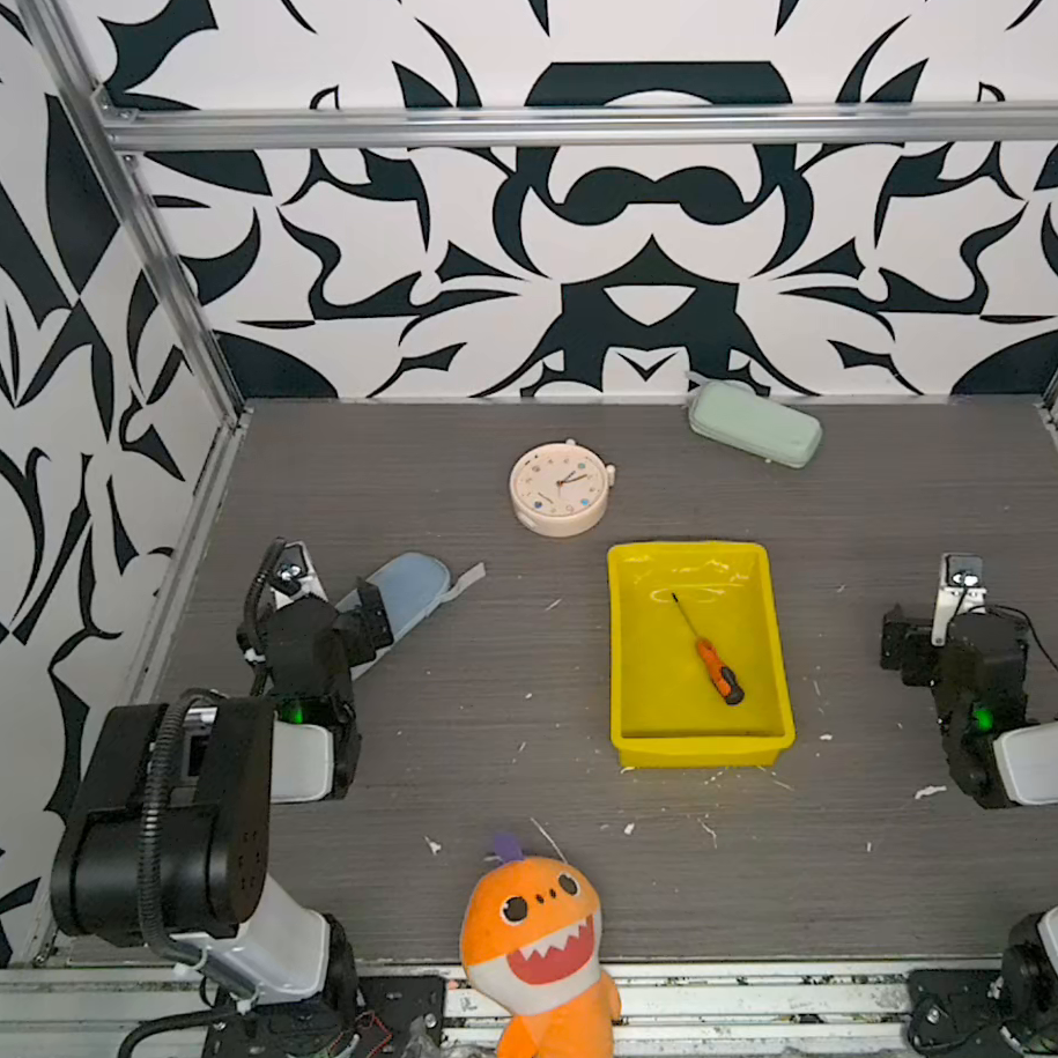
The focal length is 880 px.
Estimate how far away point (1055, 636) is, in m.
0.83
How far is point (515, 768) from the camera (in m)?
0.91
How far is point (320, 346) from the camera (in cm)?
120.3
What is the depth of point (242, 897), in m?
0.48
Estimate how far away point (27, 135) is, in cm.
89.8
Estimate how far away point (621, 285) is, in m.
1.15
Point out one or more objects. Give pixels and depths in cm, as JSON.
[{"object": "orange shark plush toy", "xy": [530, 930], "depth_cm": 71.5}, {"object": "green glasses case", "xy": [784, 436], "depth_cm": 116.8}, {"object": "pink round alarm clock", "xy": [560, 489], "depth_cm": 110.7}]
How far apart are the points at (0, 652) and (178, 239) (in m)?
0.53
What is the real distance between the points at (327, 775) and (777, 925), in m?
0.43
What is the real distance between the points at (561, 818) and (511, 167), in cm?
71.6
